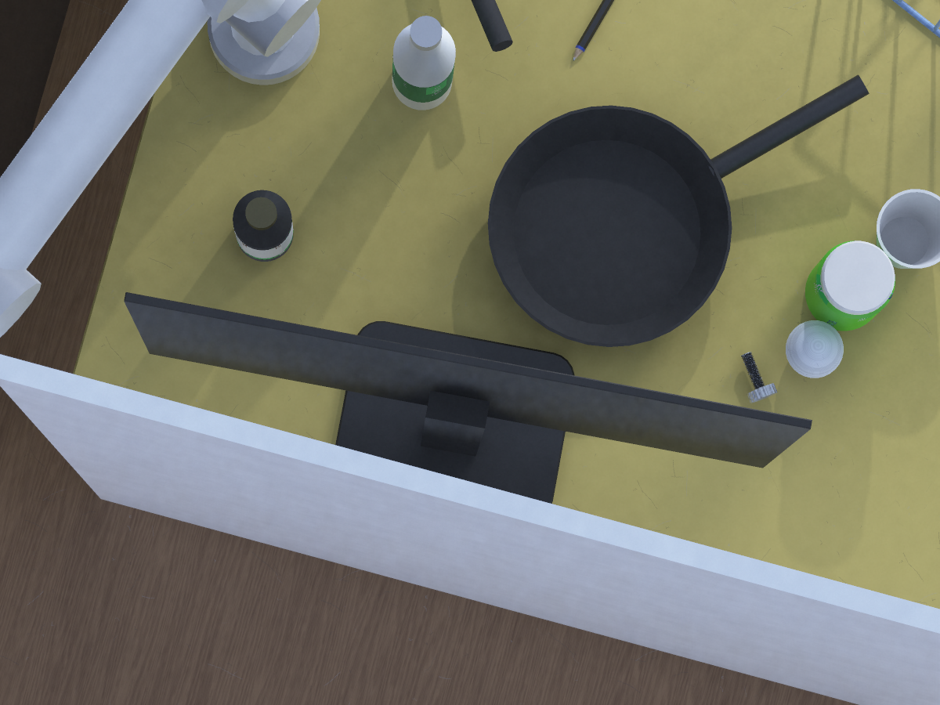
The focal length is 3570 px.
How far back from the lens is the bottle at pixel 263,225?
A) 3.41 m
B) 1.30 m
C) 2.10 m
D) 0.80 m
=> A
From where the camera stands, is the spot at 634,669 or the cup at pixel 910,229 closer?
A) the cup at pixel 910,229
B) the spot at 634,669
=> A
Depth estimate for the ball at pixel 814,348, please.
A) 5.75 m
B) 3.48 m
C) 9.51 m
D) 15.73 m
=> B
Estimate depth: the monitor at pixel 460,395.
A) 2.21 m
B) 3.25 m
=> B
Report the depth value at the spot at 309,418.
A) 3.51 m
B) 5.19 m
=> A
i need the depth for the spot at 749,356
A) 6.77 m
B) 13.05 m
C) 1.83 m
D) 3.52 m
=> D
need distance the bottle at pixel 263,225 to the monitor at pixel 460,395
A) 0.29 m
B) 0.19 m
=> A
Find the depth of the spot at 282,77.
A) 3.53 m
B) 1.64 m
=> A
